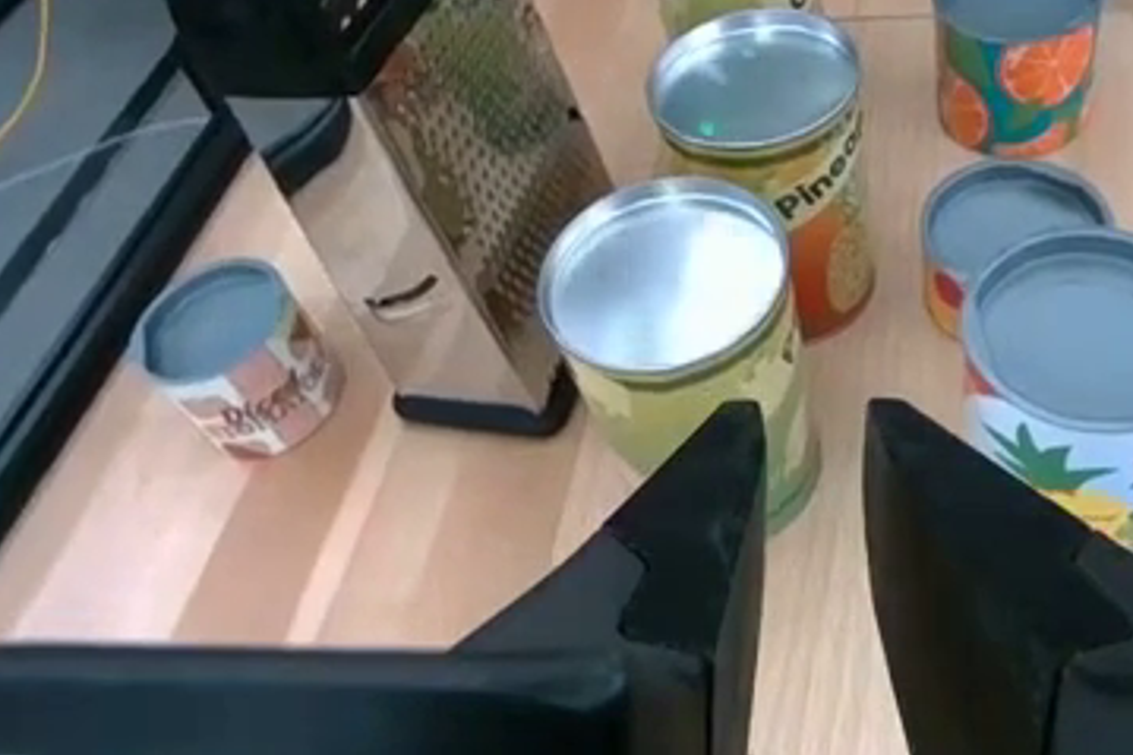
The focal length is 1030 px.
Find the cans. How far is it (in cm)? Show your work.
Pixel: (676, 326)
Opposite edges: (576, 373), (801, 340)
Size in pixels = √((801 − 576)² + (373 − 340)²) = 227 px
Real size ≈ 6.0 cm
Distance = focal length × real size ÷ size in pixels = 1030 × 6.0 ÷ 227 = 27.2 cm
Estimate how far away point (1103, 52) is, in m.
0.46
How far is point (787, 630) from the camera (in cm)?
30.3
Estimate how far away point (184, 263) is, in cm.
52.3
